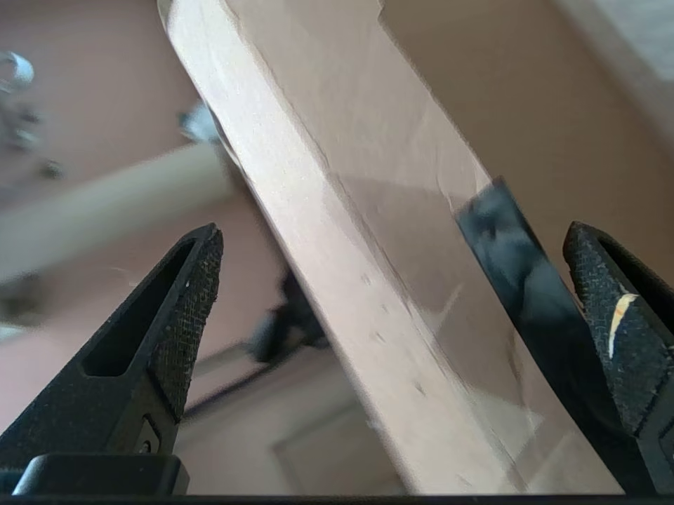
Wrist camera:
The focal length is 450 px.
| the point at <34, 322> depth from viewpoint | 115.9 cm |
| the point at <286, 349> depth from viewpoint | 121.0 cm |
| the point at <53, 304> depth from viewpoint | 117.3 cm |
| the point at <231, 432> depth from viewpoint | 119.2 cm |
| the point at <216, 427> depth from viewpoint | 119.1 cm |
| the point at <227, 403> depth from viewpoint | 120.9 cm |
